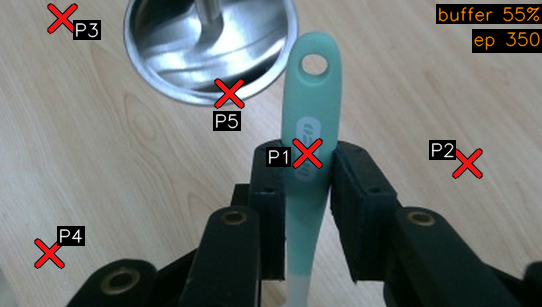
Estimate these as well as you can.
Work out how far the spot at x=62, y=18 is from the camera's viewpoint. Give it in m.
0.273 meters.
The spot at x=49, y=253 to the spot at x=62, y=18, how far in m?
0.192 meters.
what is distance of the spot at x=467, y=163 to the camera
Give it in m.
0.256 meters.
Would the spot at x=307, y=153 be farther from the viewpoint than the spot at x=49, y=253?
No.
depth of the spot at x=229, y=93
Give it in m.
0.260 meters.
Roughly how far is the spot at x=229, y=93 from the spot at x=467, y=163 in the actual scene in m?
0.203 meters.
